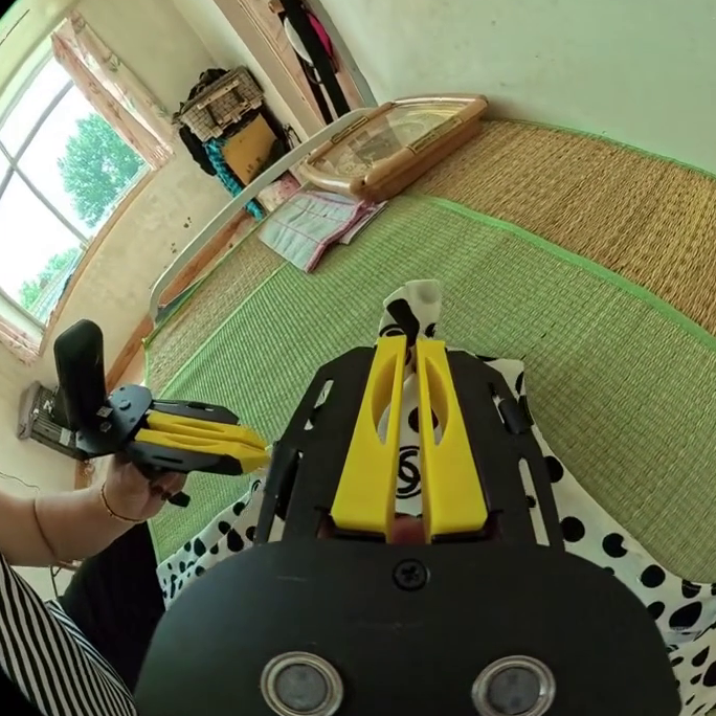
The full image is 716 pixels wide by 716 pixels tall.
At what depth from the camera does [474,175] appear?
1.309ft

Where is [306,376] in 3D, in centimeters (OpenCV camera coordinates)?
(-7.0, 2.4, 39.0)

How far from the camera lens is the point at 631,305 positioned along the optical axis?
0.636 feet

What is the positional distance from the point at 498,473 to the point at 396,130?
0.721 meters

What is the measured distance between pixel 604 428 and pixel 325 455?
0.233m

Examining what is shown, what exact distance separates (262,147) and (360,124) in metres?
1.747

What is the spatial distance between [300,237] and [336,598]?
0.586 metres

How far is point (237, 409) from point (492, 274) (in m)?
0.408

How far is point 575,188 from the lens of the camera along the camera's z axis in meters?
0.283

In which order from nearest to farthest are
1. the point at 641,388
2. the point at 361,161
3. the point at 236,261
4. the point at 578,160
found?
the point at 641,388, the point at 578,160, the point at 361,161, the point at 236,261

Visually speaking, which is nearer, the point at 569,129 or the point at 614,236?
the point at 614,236

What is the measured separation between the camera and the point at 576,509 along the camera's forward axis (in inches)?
6.29

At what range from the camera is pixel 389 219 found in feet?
1.491

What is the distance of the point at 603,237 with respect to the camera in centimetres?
23.8

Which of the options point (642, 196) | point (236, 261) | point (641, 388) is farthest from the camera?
point (236, 261)

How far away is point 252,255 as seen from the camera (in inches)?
26.58

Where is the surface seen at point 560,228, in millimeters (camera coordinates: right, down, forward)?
(240, -159, 275)

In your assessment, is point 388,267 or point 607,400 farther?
point 388,267

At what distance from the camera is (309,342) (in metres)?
0.418

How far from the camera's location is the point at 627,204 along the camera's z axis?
0.229 metres

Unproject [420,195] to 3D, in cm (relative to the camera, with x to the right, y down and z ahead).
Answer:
(9.8, -27.8, 44.4)

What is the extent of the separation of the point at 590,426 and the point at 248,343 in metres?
0.502
